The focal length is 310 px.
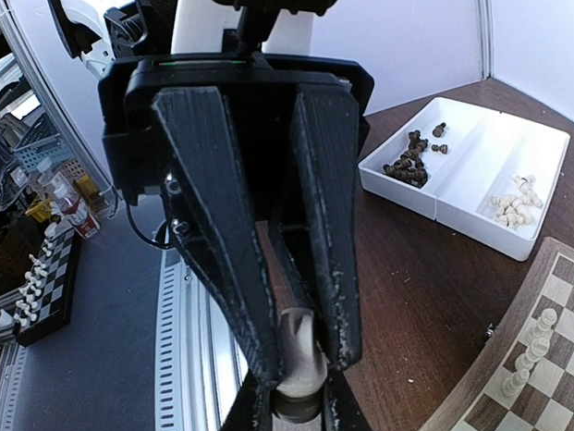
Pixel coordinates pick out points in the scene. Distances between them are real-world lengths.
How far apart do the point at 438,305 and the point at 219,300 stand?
29.4 centimetres

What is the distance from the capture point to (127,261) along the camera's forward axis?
0.520m

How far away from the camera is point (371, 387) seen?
0.879 ft

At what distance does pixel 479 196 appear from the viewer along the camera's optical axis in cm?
38.6

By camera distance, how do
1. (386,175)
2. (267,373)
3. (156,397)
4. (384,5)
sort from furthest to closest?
1. (384,5)
2. (386,175)
3. (156,397)
4. (267,373)

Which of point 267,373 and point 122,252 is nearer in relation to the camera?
point 267,373

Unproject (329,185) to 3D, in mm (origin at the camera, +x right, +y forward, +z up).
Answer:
(11, 81, 8)

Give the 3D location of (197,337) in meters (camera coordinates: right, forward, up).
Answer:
(-0.113, 0.367, -0.154)

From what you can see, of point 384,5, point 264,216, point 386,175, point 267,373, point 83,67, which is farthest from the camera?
point 384,5

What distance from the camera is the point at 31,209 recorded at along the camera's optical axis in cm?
73.8

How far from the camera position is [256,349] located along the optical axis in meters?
0.065

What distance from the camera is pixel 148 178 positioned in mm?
113

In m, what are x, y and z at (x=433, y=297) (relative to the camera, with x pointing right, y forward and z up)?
(0.162, 0.315, -0.091)

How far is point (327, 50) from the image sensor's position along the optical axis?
59.1cm

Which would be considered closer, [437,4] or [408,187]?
[408,187]

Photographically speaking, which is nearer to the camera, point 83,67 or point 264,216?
point 264,216

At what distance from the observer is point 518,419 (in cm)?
17.5

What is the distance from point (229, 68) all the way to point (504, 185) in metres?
0.438

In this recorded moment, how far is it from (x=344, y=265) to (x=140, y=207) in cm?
65.9

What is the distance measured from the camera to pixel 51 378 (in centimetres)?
36.2

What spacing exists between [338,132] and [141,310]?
441 millimetres

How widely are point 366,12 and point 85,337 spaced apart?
808 millimetres

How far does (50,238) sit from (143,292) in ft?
1.407
